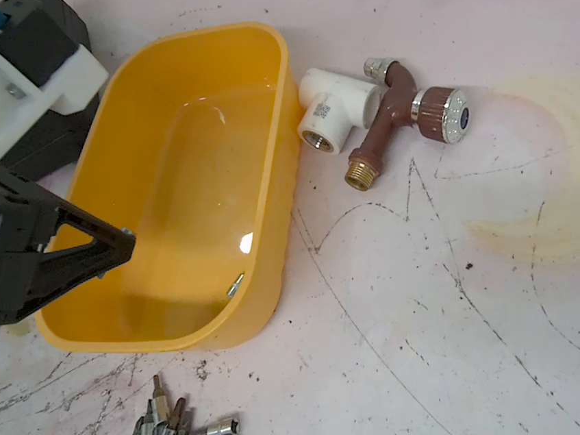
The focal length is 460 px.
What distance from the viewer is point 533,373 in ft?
0.84

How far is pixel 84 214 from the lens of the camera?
0.939ft

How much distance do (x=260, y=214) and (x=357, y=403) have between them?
0.13m

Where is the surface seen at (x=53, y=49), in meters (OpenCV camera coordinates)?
(-0.109, -0.076, 0.248)

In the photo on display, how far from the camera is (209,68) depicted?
43.5 cm

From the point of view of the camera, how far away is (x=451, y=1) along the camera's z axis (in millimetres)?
397

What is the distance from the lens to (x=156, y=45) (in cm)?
42.2

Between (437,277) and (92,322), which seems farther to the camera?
(92,322)

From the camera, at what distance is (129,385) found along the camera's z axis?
37.6cm

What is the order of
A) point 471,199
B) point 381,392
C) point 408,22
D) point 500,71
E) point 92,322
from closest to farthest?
point 381,392, point 471,199, point 500,71, point 92,322, point 408,22

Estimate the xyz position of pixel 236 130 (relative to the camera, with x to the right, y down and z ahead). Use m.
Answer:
(-0.043, -0.074, 0.432)

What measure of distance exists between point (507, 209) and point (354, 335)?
0.14 m

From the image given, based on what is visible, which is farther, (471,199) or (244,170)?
(244,170)

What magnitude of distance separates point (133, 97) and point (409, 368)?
1.028 ft

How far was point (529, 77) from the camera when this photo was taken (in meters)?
0.33

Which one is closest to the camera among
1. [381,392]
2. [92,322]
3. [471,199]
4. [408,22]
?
[381,392]

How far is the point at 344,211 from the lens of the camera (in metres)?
0.36

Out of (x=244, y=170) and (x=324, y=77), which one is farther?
(x=244, y=170)

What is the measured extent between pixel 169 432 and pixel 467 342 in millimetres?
206

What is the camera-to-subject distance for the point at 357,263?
336mm

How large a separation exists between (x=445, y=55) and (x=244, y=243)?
0.734 feet

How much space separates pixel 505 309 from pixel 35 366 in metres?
0.36

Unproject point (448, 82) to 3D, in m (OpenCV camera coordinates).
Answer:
(0.133, -0.106, 0.364)
